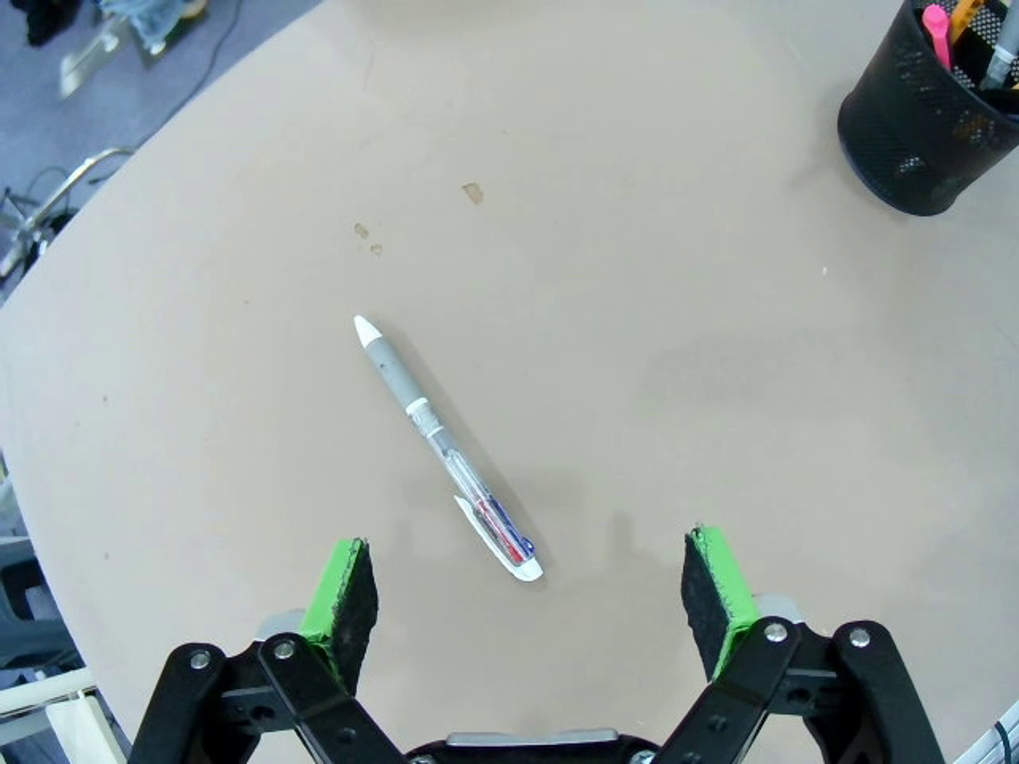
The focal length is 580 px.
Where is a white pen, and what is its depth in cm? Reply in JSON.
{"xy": [446, 449], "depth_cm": 24.4}
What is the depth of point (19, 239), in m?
1.142
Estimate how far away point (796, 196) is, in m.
0.240
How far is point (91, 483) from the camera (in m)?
0.279
